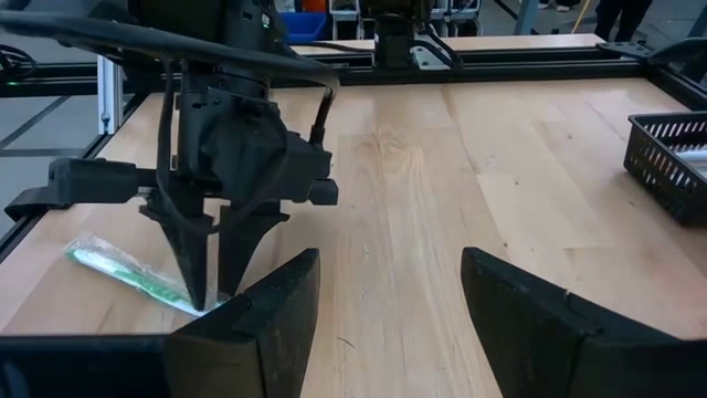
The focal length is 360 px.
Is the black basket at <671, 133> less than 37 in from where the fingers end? yes
